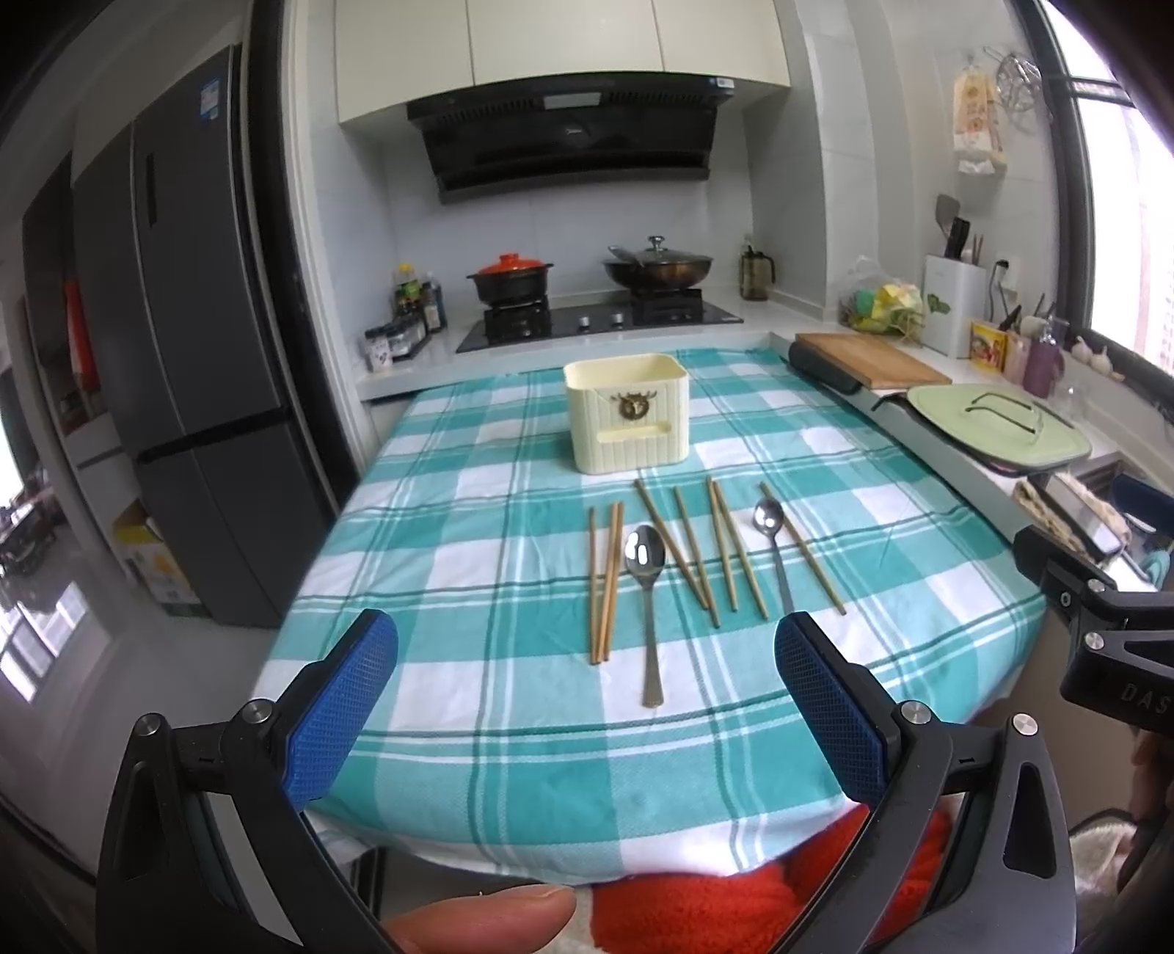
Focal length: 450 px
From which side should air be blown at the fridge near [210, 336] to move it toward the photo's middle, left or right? left
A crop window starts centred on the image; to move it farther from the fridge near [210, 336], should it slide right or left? right
